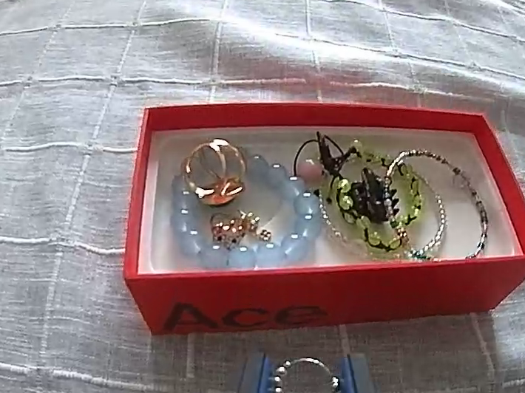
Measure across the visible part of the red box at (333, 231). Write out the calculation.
Actual size ≈ 10.7 cm
Edge pixels: (328, 104), (337, 324)
Size in the image = sqrt((337 - 328)^2 + (324 - 104)^2) = 220 px
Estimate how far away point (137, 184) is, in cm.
18.0
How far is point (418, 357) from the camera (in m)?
0.214
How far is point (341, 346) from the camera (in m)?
0.213
